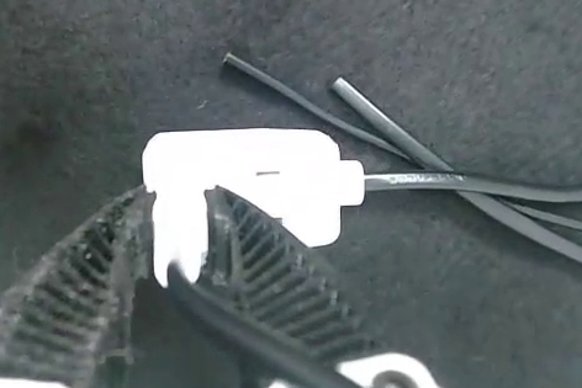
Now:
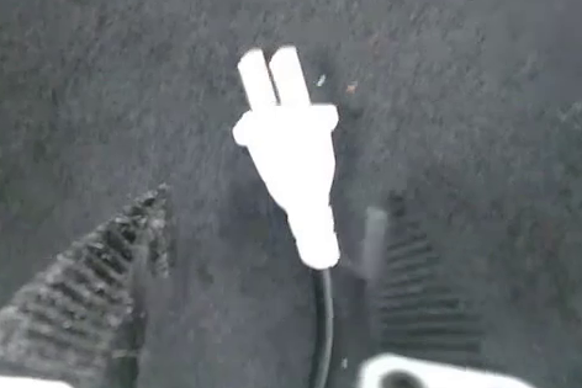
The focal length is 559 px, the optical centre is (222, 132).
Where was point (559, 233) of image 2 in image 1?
out of view
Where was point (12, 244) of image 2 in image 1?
out of view
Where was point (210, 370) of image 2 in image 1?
out of view
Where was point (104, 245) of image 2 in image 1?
on the gripper
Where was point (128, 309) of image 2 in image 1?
on the gripper
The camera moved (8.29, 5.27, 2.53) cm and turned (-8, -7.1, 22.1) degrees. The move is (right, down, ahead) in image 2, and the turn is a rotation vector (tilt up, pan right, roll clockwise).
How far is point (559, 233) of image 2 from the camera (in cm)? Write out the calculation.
Match in image 1: out of view, so can't triangulate
Depth ≈ 14.2 cm
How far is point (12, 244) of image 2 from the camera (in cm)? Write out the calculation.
Match in image 1: out of view, so can't triangulate
Depth ≈ 14.8 cm
